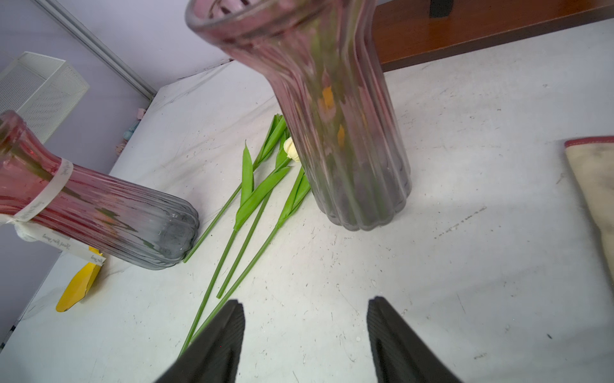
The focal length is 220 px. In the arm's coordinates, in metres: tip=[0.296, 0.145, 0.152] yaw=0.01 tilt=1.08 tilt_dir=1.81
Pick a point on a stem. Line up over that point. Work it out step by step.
Stem: pixel (267, 196)
Where the gripper would land: (362, 324)
Offset right in the picture ≈ -0.115 m
Offset up in the picture ≈ 0.149 m
Picture right, in the arm's axes = (cos(yaw), sin(yaw)) = (cos(0.01), sin(0.01)) = (1.000, 0.010)
Picture up, in the arm's axes = (-sin(yaw), cos(yaw)) = (-0.010, 1.000)
Move = offset right * picture right + offset up * picture up = -0.115 * (1.000, 0.010) + 0.149 * (-0.010, 1.000) = (-0.116, 0.148) m
Target = tip + move = (0.296, 0.145) + (-0.116, 0.148) = (0.180, 0.293) m
Distance to move = sqrt((-0.116)^2 + 0.148^2) = 0.188 m
Lined up before moving (within 0.02 m)? 0.188 >= 0.02, so no
